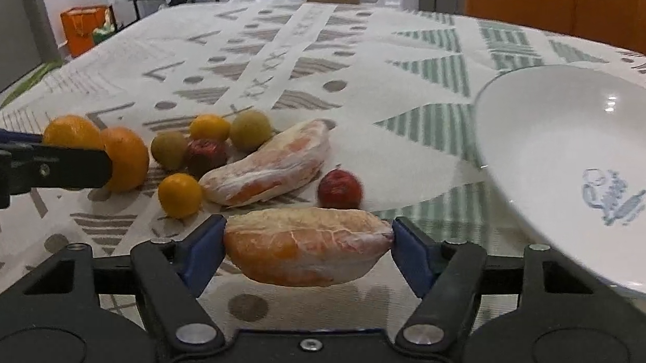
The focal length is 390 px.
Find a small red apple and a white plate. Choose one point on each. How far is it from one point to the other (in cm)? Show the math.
Small red apple: pixel (338, 191), depth ≈ 19.9 cm
White plate: pixel (606, 175), depth ≈ 20.0 cm
Difference across the image ≈ 18.1 cm
Depth difference = 20.0 - 19.9 = 0.1 cm
Straight-line distance = √(difference across the image² + depth difference²) = √(18.1² + 0.1²) = 18.1 cm
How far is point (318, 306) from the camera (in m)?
0.16
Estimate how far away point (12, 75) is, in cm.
209.4
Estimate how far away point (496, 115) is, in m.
0.22
